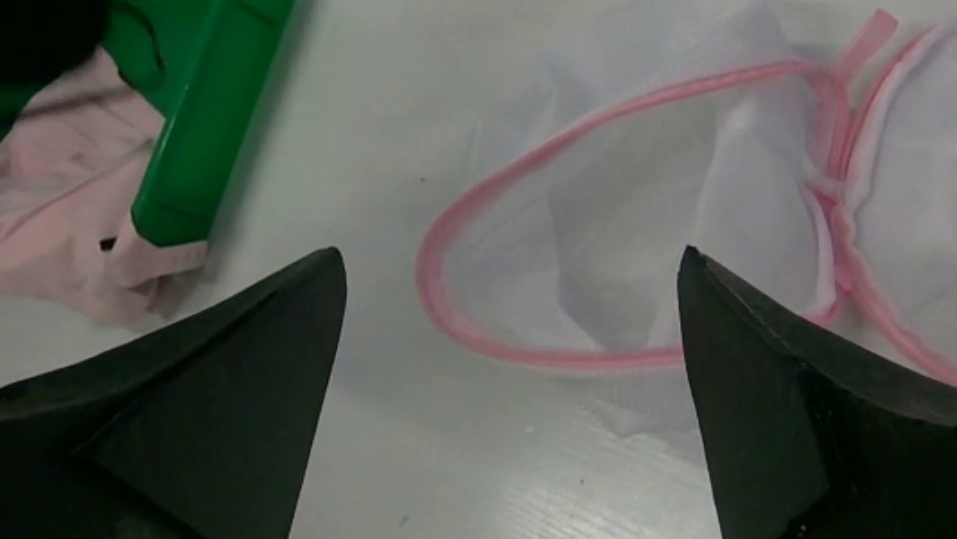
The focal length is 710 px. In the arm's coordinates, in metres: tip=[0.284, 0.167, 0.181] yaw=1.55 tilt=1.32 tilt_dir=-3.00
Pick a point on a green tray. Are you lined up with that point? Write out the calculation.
Green tray: at (218, 6)
Going straight down, the gripper lands at: (750, 369)
Offset right in the picture ≈ -0.311 m
Offset up in the picture ≈ 0.251 m
Picture right, in the arm's axes = (cos(yaw), sin(yaw)) = (cos(1.55), sin(1.55)) = (0.021, 1.000)
Picture up, in the arm's axes = (-sin(yaw), cos(yaw)) = (-1.000, 0.021)
Move = offset right × picture right + offset up × picture up = -0.311 × (0.021, 1.000) + 0.251 × (-1.000, 0.021) = (-0.258, -0.306) m
New position = tip + move = (0.284, 0.167) + (-0.258, -0.306) = (0.026, -0.139) m
Length of the move = √((-0.258)² + (-0.306)²) = 0.400 m
Lined up (within 0.02 m)? 0.400 ≥ 0.02, so no
